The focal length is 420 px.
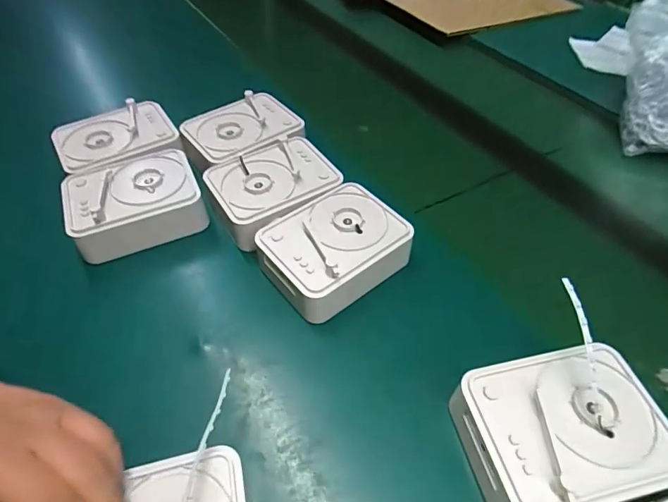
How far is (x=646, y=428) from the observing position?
28.1 centimetres

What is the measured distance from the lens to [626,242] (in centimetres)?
53.0

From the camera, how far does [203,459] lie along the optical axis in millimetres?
267

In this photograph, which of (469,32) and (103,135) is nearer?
(103,135)

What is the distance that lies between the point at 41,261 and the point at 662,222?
5.704 ft

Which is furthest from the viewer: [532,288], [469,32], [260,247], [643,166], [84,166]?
[469,32]

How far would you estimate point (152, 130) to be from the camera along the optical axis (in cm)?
49.0

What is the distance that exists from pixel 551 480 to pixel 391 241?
21.0cm

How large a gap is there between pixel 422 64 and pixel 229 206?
0.73 metres

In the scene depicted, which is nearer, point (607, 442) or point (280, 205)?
point (607, 442)

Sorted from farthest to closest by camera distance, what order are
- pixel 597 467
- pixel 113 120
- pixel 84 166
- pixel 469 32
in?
1. pixel 469 32
2. pixel 113 120
3. pixel 84 166
4. pixel 597 467

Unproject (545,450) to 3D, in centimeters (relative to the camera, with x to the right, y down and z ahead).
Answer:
(13.4, 12.7, 27.0)

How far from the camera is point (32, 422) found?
225 millimetres

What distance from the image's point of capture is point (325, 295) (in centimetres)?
35.0

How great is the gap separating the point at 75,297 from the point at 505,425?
1.58 m

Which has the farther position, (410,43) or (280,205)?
(410,43)

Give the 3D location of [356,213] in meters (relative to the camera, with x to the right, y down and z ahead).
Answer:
(0.021, -0.036, 0.402)

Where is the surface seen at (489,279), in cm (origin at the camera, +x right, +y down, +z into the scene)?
(20.6, 3.8, 56.3)

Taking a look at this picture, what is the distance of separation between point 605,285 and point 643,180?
0.22 metres

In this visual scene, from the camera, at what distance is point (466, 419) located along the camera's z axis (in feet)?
0.97

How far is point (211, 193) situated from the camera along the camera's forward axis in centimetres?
42.5

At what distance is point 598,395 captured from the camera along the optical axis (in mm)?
290

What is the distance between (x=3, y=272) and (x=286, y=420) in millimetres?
1410
